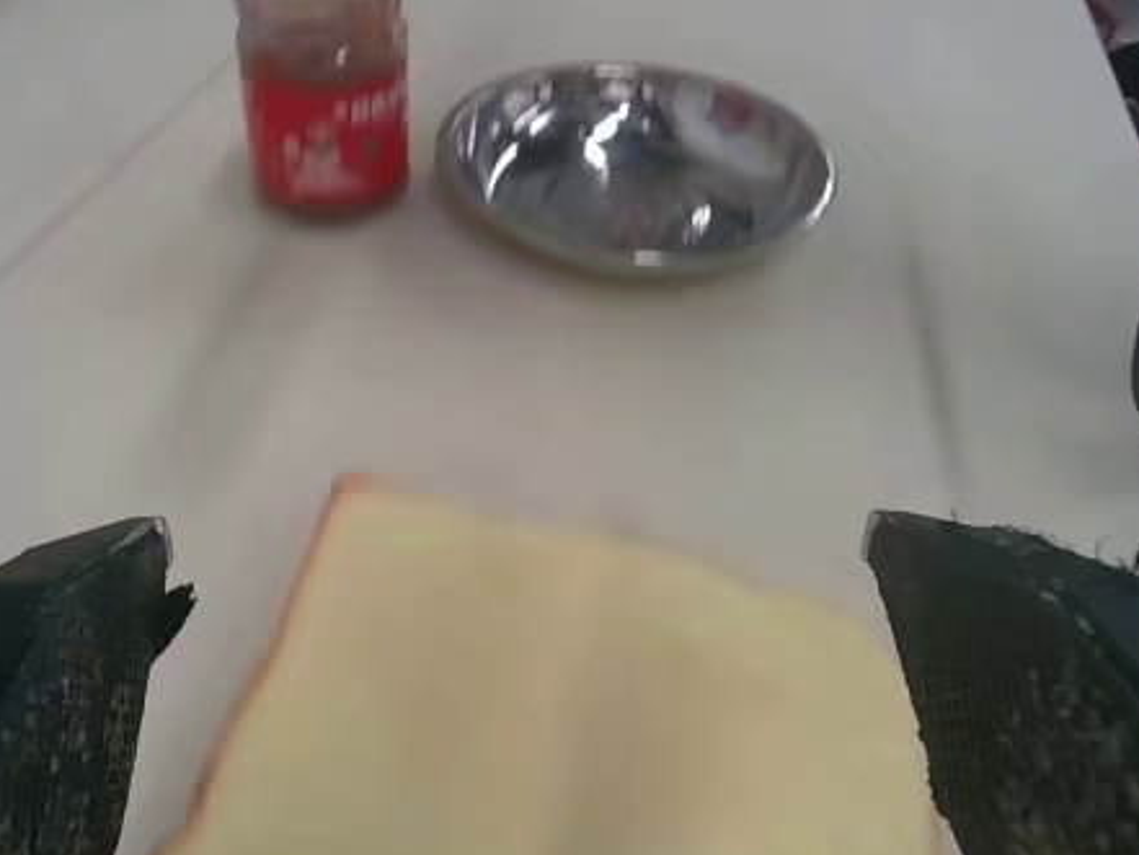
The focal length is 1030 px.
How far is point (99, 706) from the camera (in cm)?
8.1
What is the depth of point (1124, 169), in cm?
40.0
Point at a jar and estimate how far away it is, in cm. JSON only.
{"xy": [321, 24], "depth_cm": 32.1}
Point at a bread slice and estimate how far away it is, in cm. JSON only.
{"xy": [597, 781], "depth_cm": 20.1}
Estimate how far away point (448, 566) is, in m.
0.239
